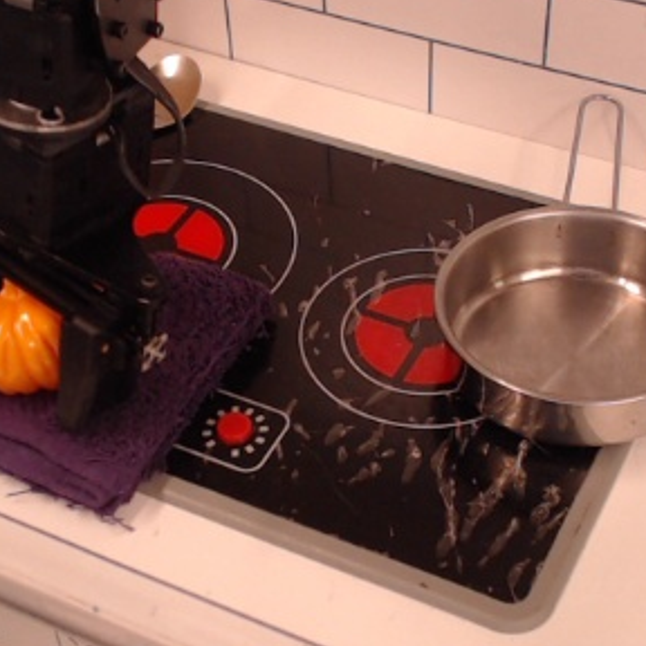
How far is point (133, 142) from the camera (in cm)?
41.2
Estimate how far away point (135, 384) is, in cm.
43.9
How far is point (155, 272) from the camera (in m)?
0.403
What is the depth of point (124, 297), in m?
0.396
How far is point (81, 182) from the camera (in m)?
0.402
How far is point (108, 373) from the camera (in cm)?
41.4
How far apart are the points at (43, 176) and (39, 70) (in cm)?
3.1
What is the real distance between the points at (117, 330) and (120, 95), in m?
0.069
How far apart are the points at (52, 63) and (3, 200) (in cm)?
5.3
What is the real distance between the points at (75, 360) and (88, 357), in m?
0.007
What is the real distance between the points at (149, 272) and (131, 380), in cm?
5.1
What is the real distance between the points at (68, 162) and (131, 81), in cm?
3.1
